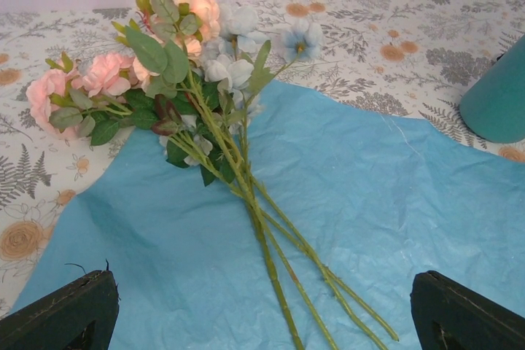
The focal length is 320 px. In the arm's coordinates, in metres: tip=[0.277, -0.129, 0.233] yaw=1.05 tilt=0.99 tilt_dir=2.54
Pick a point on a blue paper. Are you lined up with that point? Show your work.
Blue paper: pixel (407, 204)
Where the gripper would land, going straight down: (238, 340)
Offset right in the image ≈ 0.194 m
Offset up in the image ≈ 0.144 m
Image right, in the arm's axes = (cos(yaw), sin(yaw)) = (cos(1.05), sin(1.05)) = (0.498, 0.867)
Image up, in the arm's axes = (-sin(yaw), cos(yaw)) = (-0.867, 0.498)
Move = offset right × image right + offset up × image up = 0.194 × (0.498, 0.867) + 0.144 × (-0.867, 0.498) = (-0.028, 0.240) m
Goal = tip + move = (0.277, -0.129) + (-0.028, 0.240) = (0.249, 0.111) m
Distance to move = √((-0.028)² + 0.240²) = 0.242 m
Lined up (within 0.02 m)? 0.242 ≥ 0.02, so no
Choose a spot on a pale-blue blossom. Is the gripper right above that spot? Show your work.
Pale-blue blossom: pixel (302, 38)
Where the gripper would land, going straight down: (238, 340)
Offset right in the image ≈ 0.074 m
Offset up in the image ≈ 0.371 m
Image right, in the arm's axes = (cos(yaw), sin(yaw)) = (cos(1.05), sin(1.05)) = (0.498, 0.867)
Image up, in the arm's axes = (-sin(yaw), cos(yaw)) = (-0.867, 0.498)
Move = offset right × image right + offset up × image up = 0.074 × (0.498, 0.867) + 0.371 × (-0.867, 0.498) = (-0.285, 0.249) m
Goal = tip + move = (0.277, -0.129) + (-0.285, 0.249) = (-0.008, 0.120) m
Distance to move = √((-0.285)² + 0.249²) = 0.378 m
Lined up (within 0.02 m)? 0.378 ≥ 0.02, so no
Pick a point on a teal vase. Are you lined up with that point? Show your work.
Teal vase: pixel (516, 96)
Where the gripper would land, going straight down: (238, 340)
Offset right in the image ≈ 0.327 m
Offset up in the image ≈ 0.259 m
Image right, in the arm's axes = (cos(yaw), sin(yaw)) = (cos(1.05), sin(1.05)) = (0.498, 0.867)
Image up, in the arm's axes = (-sin(yaw), cos(yaw)) = (-0.867, 0.498)
Move = offset right × image right + offset up × image up = 0.327 × (0.498, 0.867) + 0.259 × (-0.867, 0.498) = (-0.062, 0.412) m
Goal = tip + move = (0.277, -0.129) + (-0.062, 0.412) = (0.215, 0.283) m
Distance to move = √((-0.062)² + 0.412²) = 0.417 m
Lined up (within 0.02 m)? 0.417 ≥ 0.02, so no
